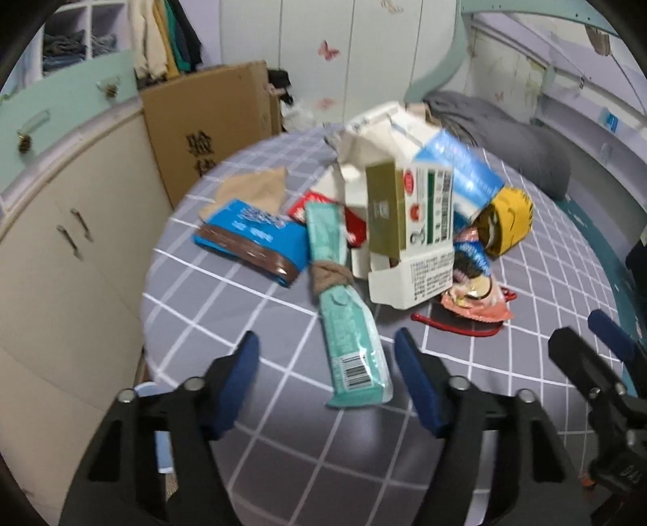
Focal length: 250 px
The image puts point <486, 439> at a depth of 91 millimeters.
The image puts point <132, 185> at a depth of 652 millimeters.
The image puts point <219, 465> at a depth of 85 millimeters.
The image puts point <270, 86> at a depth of 907 millimeters.
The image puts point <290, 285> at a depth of 158 millimeters.
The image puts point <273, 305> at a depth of 148 millimeters.
